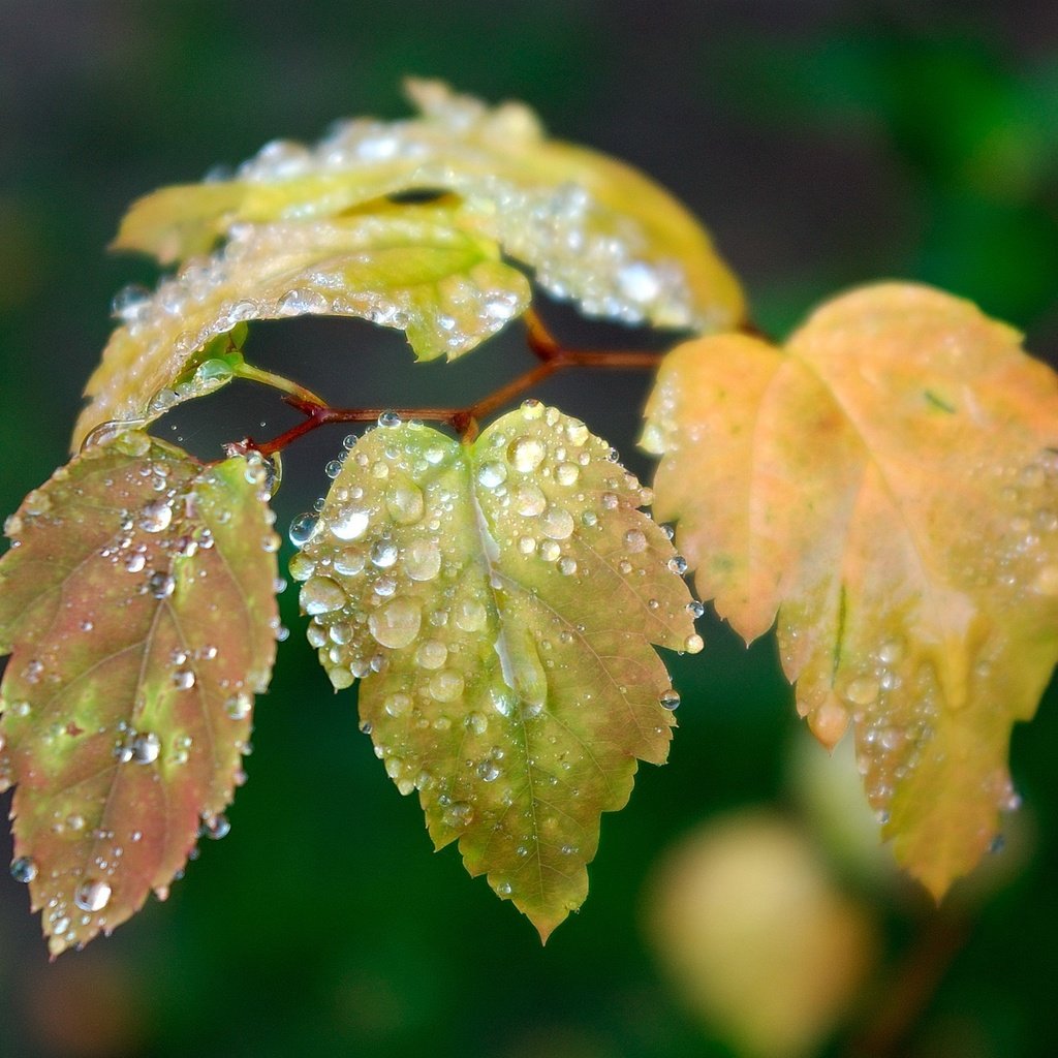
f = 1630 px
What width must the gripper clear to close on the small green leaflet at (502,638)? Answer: Approximately 2.7 cm.
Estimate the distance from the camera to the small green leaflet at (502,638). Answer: Approximately 12.0 cm.
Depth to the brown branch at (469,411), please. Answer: Approximately 12.9 cm.
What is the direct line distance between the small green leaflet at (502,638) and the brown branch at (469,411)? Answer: Approximately 2.0 cm.
